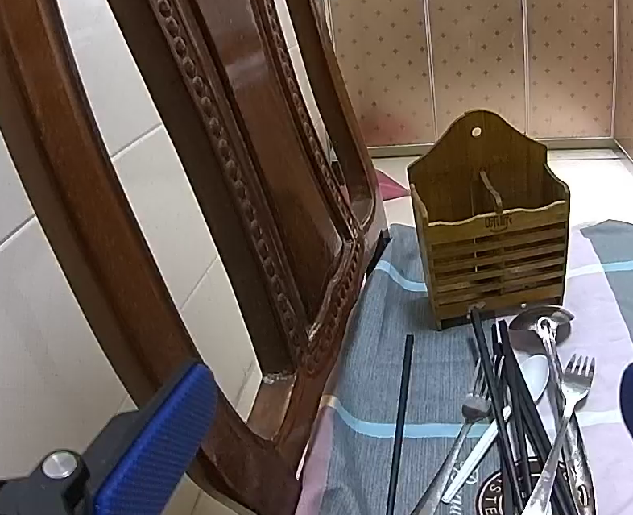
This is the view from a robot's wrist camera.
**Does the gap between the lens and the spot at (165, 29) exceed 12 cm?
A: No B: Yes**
B

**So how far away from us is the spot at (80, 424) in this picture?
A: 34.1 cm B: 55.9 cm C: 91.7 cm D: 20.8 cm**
B

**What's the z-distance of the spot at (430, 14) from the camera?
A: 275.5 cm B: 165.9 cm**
B

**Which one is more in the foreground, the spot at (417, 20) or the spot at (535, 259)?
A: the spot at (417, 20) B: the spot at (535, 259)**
B

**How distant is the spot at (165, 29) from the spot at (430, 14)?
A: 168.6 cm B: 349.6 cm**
A

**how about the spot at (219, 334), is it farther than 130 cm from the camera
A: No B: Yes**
A

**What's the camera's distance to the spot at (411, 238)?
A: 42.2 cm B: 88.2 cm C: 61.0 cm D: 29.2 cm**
C

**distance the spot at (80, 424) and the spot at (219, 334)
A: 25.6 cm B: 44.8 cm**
B

